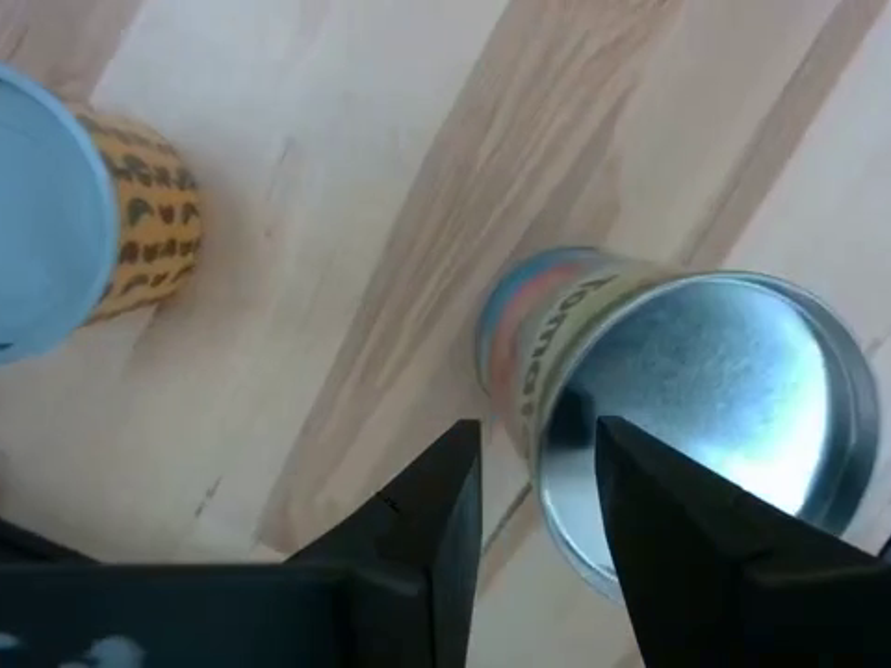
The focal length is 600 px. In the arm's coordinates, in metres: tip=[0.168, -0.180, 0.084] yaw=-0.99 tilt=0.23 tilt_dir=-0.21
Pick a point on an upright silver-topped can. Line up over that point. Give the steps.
Upright silver-topped can: pixel (698, 418)
Where the gripper would land: (476, 358)
Offset right in the picture ~ 0.034 m
Offset up in the picture ~ 0.002 m
Picture right, in the arm's axes = (cos(yaw), sin(yaw)) = (cos(-0.99), sin(-0.99)) = (0.549, -0.836)
Picture up, in the arm's axes = (-sin(yaw), cos(yaw)) = (0.836, 0.549)
Move = offset right * picture right + offset up * picture up = 0.034 * (0.549, -0.836) + 0.002 * (0.836, 0.549) = (0.020, -0.027) m
Target = tip + move = (0.168, -0.180) + (0.020, -0.027) = (0.188, -0.207) m
Distance to move = sqrt(0.020**2 + (-0.027)**2) = 0.034 m
Lined up before the move (within 0.02 m)? 0.034 >= 0.02, so no
